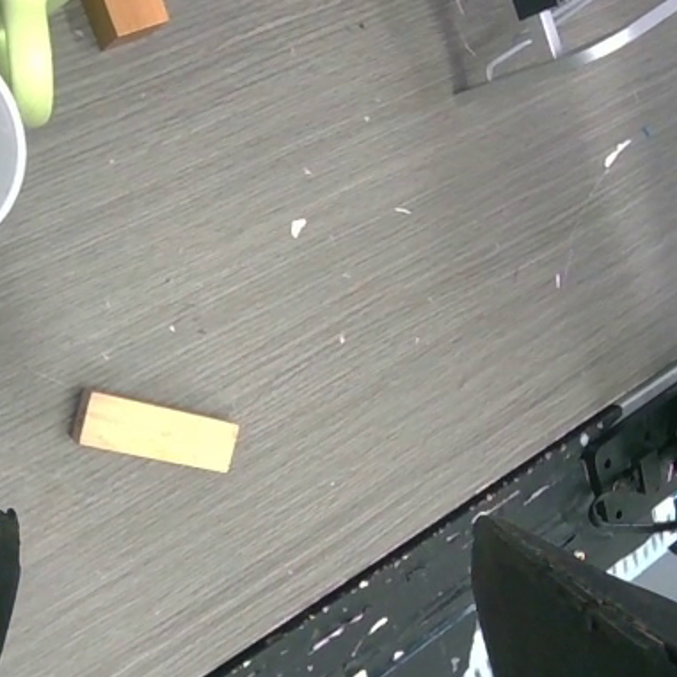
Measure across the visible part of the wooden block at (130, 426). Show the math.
Actual size ≈ 7.8 cm
Edges: (74, 414), (234, 450)
Size in the image = √((234 - 74)² + (450 - 414)²) = 164 px
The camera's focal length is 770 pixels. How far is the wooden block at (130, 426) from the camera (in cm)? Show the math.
Distance = focal length · actual size / size in the image = 770 · 7.8 / 164 = 36.6 cm
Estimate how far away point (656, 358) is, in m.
0.523
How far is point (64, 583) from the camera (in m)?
0.360
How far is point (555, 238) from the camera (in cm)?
46.1
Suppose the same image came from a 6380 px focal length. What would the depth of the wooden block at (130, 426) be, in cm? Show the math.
Distance = focal length · actual size / size in the image = 6380 · 7.8 / 164 = 303.4 cm
